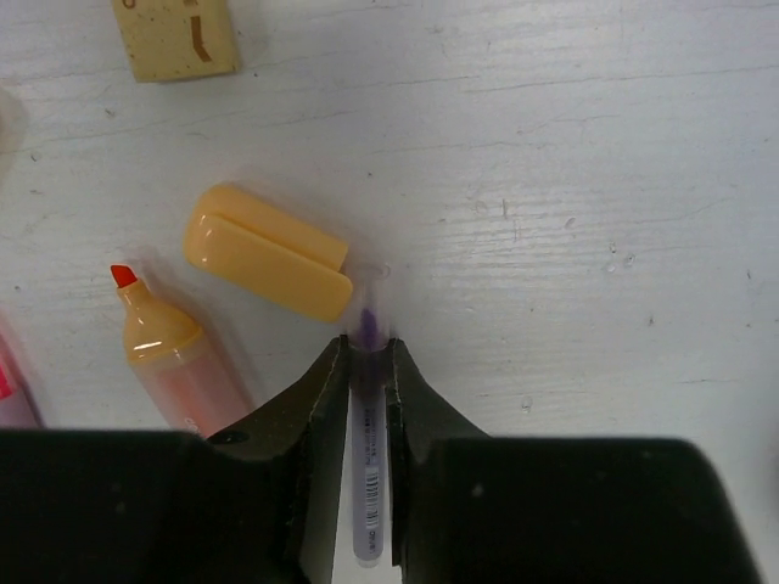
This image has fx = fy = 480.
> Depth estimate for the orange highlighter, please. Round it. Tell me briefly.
Around 5 inches.
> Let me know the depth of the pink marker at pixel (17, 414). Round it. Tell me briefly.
6 inches from the camera.
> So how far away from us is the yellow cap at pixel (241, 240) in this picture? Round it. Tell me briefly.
Its depth is about 5 inches.
